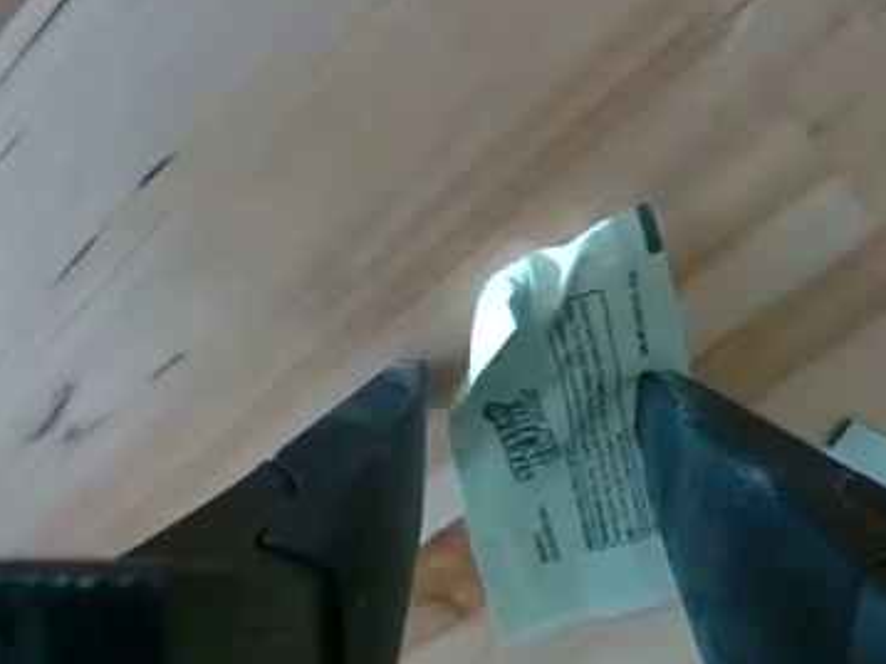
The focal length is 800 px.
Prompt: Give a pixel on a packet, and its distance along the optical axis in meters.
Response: x=632, y=345, 0.099 m

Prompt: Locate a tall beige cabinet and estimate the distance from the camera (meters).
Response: not in the image

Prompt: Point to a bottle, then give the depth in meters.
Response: not in this picture

